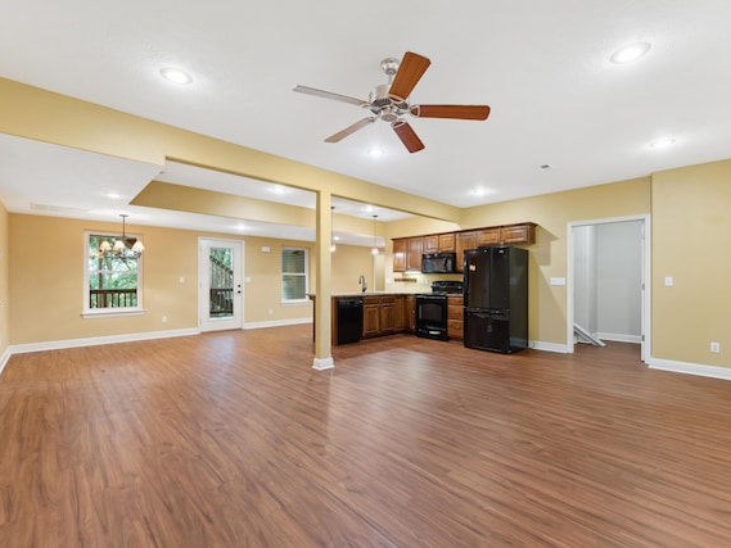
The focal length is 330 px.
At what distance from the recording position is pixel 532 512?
1.81m

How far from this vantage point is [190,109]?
3024mm

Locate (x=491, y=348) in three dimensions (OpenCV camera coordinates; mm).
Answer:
(2178, 1286, 5767)

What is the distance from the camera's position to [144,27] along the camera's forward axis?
204cm

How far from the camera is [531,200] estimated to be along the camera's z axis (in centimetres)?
613

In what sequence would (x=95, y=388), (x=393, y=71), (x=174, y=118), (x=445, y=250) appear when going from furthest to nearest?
(x=445, y=250) → (x=95, y=388) → (x=174, y=118) → (x=393, y=71)

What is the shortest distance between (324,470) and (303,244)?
7.83 meters

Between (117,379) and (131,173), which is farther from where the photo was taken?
(117,379)

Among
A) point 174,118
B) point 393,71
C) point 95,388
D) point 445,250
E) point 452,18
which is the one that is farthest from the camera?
point 445,250

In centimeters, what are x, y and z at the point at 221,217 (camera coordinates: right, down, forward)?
(-252, -99, 590)

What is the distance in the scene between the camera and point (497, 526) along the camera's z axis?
5.61ft

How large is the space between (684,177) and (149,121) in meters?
6.51

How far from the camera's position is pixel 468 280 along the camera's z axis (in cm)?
610

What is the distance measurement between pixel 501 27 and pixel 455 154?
2.10 m

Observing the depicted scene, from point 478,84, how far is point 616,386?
3702 mm

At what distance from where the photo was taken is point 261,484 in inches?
81.8

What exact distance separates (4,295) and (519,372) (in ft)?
25.3

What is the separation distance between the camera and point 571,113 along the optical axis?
3.05 m

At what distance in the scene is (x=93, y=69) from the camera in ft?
8.03

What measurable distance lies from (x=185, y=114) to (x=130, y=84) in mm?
526

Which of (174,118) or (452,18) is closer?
(452,18)

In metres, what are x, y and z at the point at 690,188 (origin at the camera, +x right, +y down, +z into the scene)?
(4.36, -1.15, 4.46)

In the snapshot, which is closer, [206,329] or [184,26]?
[184,26]
